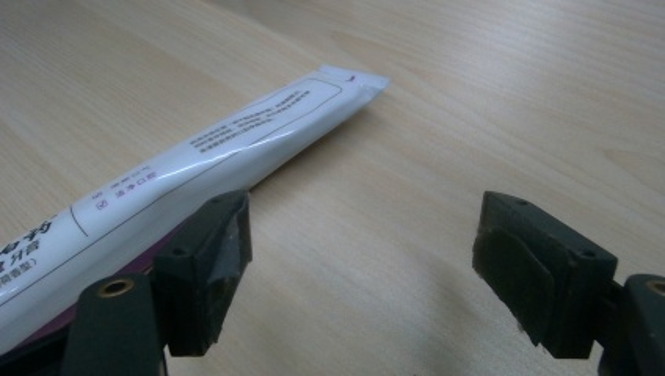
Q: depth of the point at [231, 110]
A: I'd say 16.9 centimeters.
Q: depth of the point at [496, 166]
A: I'd say 14.7 centimeters.
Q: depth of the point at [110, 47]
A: I'd say 19.7 centimeters.
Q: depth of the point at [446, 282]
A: I'd say 12.3 centimeters.
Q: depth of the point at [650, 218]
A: I'd say 13.3 centimeters.
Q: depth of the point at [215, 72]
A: I'd say 18.3 centimeters.
